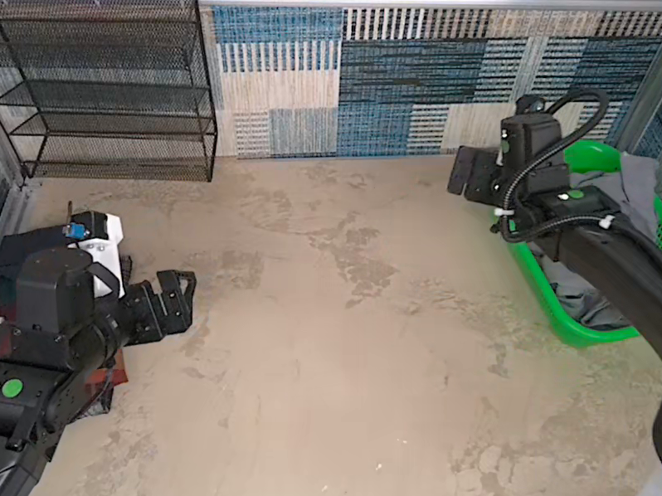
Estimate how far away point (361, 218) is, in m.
1.148
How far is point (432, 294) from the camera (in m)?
1.056
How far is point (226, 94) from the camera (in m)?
1.156
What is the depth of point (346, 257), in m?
1.094
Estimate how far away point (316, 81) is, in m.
1.140
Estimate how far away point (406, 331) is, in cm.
100.1
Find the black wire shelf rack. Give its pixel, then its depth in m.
(138, 104), 1.168 m
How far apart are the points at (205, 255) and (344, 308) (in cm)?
26.1
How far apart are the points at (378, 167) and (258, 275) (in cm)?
36.9
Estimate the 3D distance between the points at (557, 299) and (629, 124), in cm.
48.1
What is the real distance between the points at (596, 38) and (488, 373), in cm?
60.2
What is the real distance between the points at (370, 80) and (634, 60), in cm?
46.5
